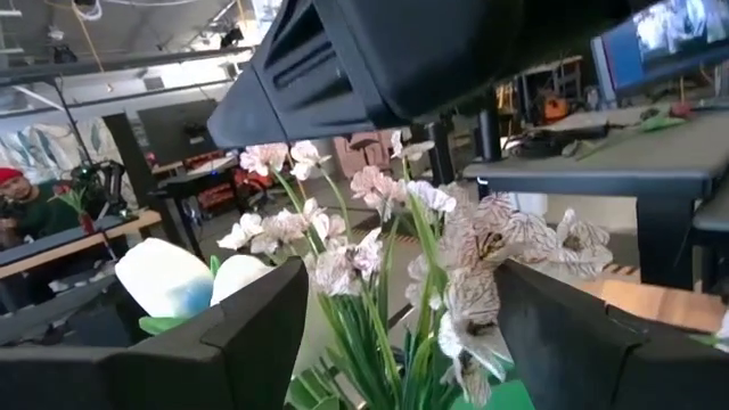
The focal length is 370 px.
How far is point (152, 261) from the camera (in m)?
0.177
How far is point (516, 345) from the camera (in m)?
0.091
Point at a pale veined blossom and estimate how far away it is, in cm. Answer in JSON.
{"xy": [262, 157], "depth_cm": 26.5}
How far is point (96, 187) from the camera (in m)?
2.543
